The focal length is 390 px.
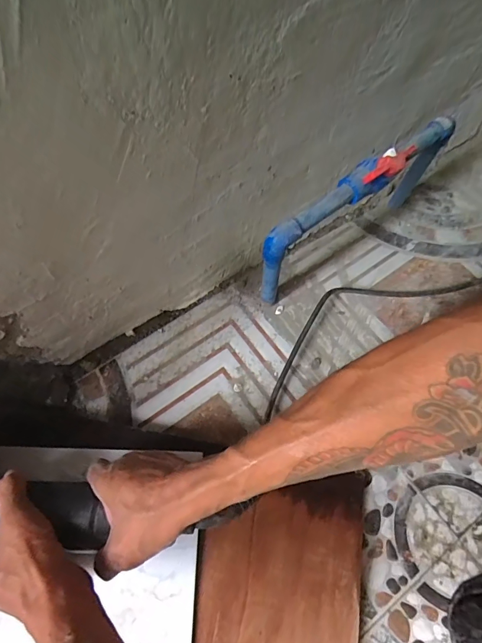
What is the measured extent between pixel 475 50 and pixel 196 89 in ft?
1.33

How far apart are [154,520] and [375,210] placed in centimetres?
52.6

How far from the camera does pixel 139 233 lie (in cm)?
37.5

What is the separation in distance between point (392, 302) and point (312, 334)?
0.12 meters

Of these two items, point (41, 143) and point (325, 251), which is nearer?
point (41, 143)

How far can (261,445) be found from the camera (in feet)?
0.91

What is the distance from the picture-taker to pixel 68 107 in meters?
0.24

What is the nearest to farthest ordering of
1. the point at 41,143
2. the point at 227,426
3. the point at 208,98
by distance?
the point at 41,143
the point at 208,98
the point at 227,426

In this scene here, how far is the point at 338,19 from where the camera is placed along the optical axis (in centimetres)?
31.5

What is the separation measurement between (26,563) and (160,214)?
1.000ft

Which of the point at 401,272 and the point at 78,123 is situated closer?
the point at 78,123

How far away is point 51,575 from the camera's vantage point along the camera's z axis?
0.28 meters

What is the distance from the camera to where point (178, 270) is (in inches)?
18.31

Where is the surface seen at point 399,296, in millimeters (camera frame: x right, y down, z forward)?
(221, -35, 540)

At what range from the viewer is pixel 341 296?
534 mm

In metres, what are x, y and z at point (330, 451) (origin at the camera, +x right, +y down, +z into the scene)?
(0.059, 0.086, 0.257)

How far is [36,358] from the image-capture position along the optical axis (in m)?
0.44

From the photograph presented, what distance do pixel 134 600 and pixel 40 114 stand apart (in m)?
0.41

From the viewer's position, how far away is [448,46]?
441 millimetres

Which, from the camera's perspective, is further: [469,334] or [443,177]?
[443,177]

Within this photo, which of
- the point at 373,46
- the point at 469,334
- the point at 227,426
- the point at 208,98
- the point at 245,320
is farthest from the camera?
the point at 245,320

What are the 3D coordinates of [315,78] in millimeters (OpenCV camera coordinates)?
(69, -223, 356)

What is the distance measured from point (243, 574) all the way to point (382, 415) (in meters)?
0.26
